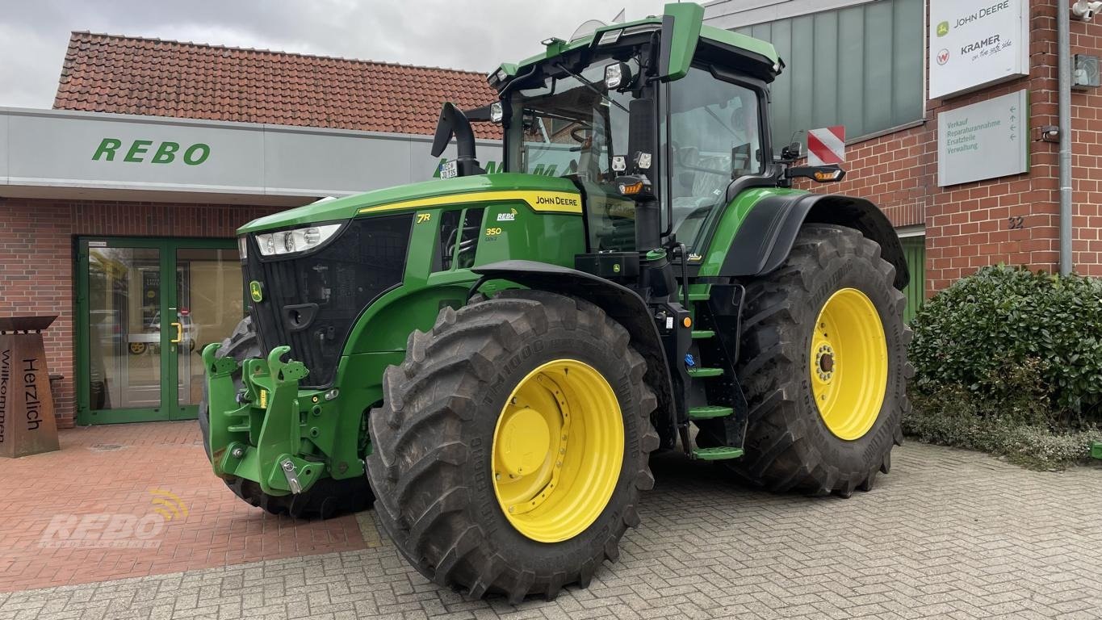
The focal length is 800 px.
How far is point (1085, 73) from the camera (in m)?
7.031
